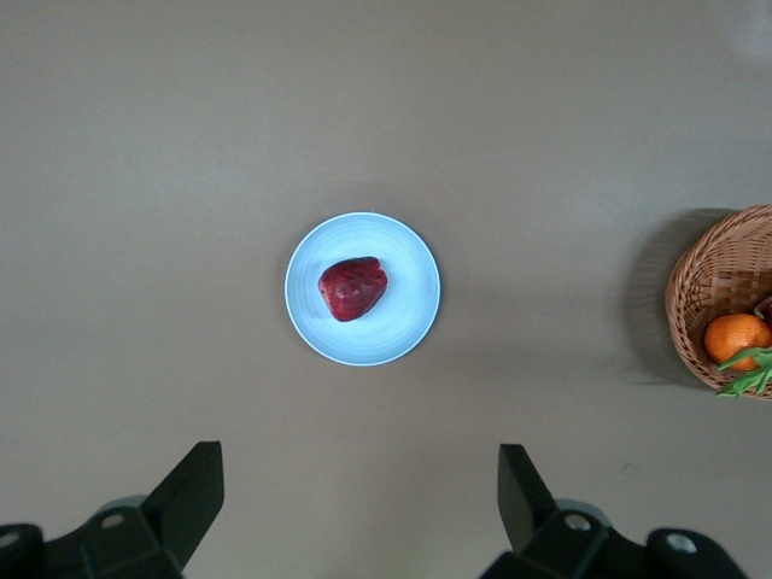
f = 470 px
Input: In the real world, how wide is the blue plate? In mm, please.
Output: approximately 199 millimeters
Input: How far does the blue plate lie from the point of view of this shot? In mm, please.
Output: approximately 623 millimeters
